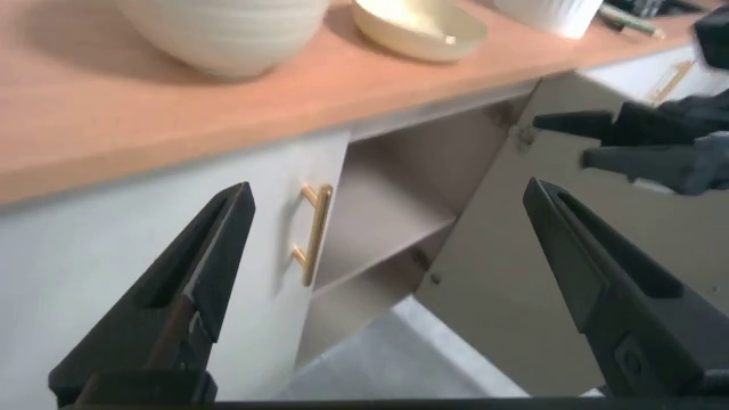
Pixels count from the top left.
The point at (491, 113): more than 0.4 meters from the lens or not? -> Yes.
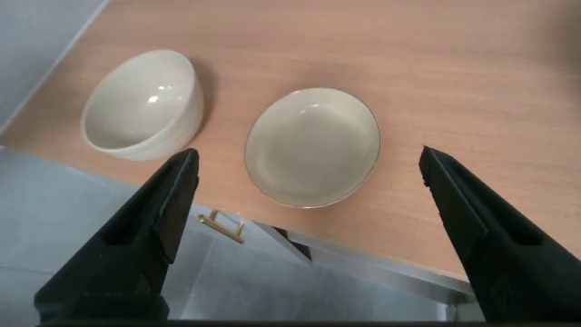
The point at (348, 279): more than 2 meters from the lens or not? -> No.
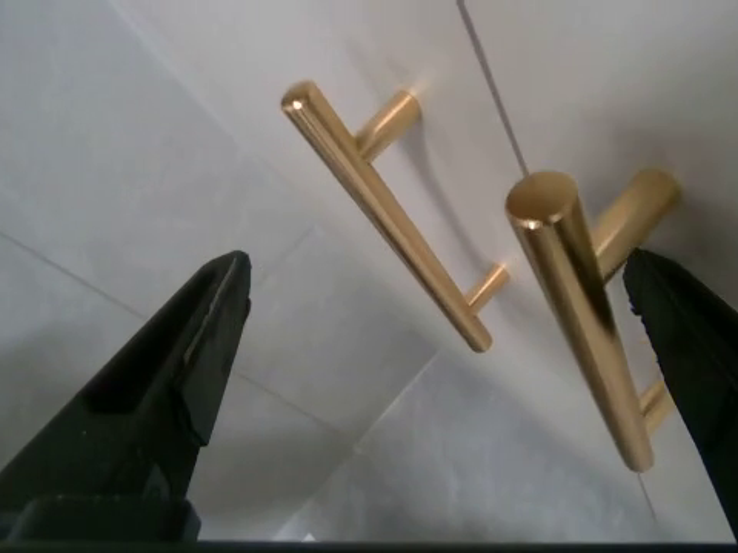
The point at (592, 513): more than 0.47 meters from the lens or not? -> Yes.
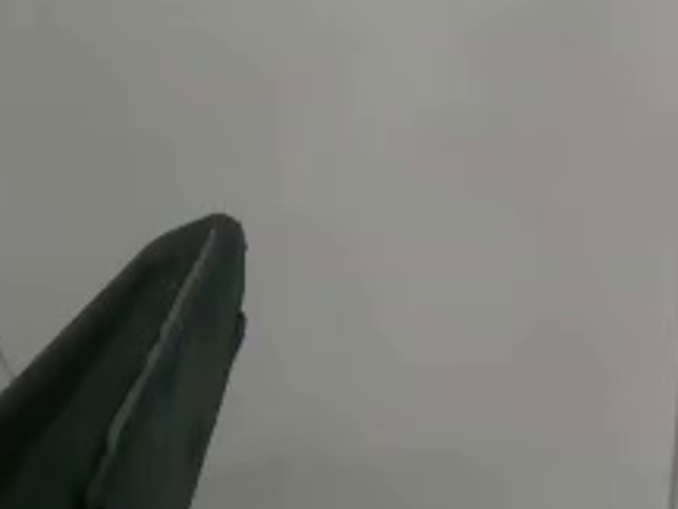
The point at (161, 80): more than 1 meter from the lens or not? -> No.
